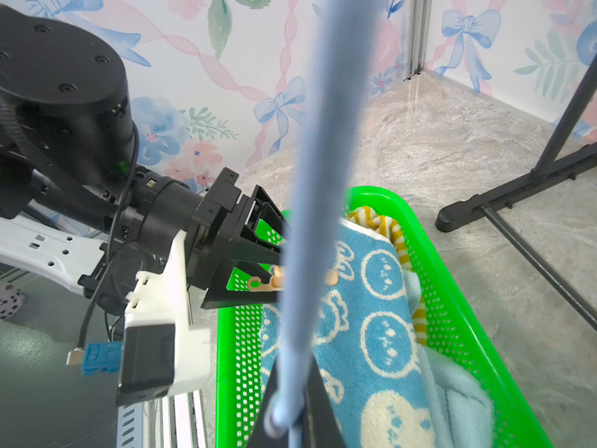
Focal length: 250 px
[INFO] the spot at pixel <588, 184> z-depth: 0.371 m
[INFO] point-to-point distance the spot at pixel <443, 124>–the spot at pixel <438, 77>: 0.183 m
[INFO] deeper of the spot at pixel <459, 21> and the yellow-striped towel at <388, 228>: the spot at pixel <459, 21>
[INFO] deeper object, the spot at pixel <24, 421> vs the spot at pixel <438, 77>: the spot at pixel <438, 77>
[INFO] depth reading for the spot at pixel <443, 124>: 0.524 m
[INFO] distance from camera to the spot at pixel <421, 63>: 0.677 m
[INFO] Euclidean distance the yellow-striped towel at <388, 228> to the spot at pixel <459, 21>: 0.530 m
